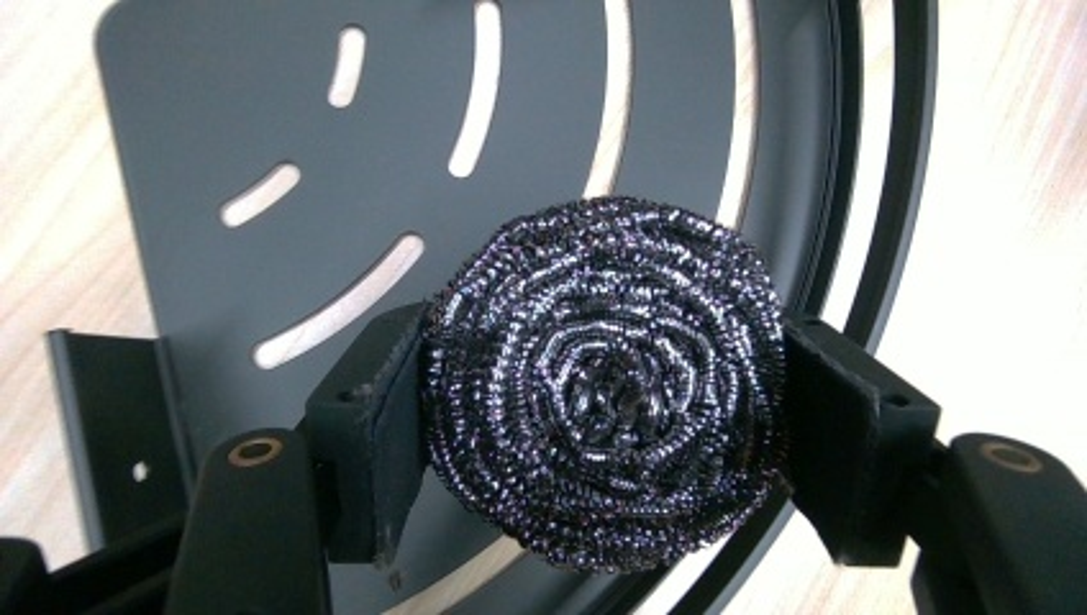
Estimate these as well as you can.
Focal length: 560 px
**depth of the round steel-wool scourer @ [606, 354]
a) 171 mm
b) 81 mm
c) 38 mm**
b)

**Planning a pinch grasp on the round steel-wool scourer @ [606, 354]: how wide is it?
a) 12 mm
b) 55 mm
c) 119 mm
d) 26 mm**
b)

